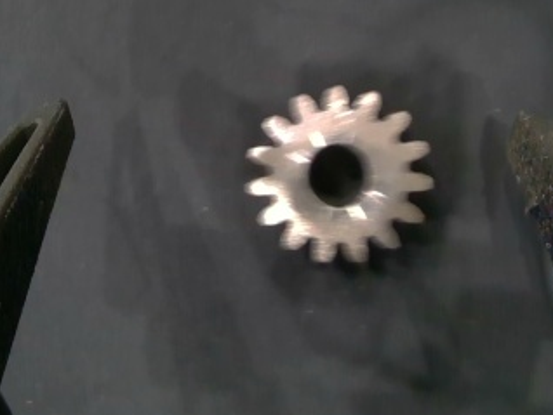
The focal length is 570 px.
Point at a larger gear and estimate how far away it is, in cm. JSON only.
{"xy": [338, 186], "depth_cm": 15.7}
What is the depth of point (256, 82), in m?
0.162
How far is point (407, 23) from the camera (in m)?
0.156
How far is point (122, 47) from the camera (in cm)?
16.7
